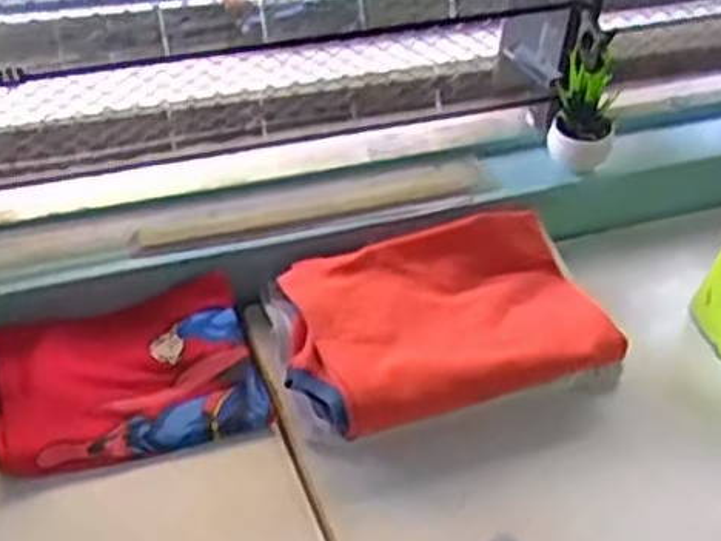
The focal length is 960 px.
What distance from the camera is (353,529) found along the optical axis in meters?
0.684

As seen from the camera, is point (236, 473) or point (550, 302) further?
point (550, 302)

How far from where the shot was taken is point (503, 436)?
28.35 inches

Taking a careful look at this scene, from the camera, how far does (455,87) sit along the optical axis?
3.401 ft

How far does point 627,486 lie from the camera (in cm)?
71.0

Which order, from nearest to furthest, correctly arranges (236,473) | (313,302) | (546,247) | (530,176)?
(236,473), (313,302), (546,247), (530,176)

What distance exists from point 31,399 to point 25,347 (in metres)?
0.056

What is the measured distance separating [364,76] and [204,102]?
6.82 inches

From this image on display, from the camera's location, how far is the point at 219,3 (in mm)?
1000

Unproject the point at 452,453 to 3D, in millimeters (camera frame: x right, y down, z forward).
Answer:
(68, 137, 709)

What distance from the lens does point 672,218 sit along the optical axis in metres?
1.011

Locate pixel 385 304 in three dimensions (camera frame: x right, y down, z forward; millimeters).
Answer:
(21, 29, 797)

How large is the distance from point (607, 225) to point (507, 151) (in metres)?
0.144

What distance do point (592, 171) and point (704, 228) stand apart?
0.177 meters

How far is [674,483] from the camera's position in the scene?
2.356ft

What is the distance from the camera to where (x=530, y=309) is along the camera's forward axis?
801 millimetres

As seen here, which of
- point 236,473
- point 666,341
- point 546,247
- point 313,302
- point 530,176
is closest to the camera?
point 236,473

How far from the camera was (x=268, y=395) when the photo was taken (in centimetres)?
75.7

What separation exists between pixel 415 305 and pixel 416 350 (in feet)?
0.207

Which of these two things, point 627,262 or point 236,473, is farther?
point 627,262

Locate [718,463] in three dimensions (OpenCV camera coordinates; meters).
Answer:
(0.276, 0.149, 0.739)

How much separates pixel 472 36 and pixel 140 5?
0.341 metres

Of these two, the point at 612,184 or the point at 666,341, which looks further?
the point at 666,341
